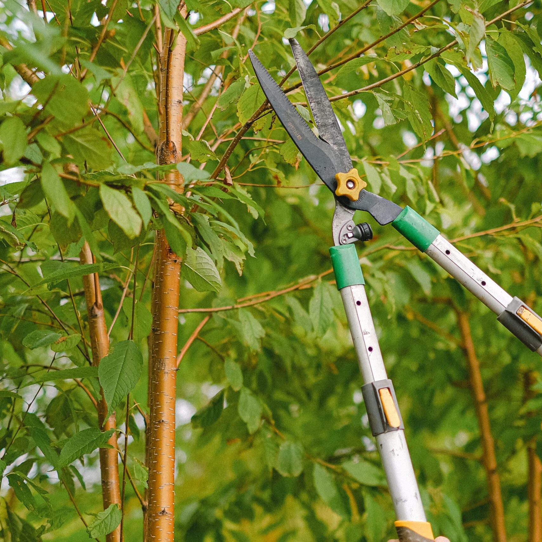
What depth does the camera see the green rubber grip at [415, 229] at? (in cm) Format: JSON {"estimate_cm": 111.6}
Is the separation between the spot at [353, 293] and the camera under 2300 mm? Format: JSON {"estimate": true}
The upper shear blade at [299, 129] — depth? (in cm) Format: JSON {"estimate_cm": 111.1}
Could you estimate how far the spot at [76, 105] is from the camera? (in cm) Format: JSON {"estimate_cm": 78.4}
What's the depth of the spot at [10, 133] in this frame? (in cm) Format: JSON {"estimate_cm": 76.3}
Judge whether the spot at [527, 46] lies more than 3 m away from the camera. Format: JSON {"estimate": false}
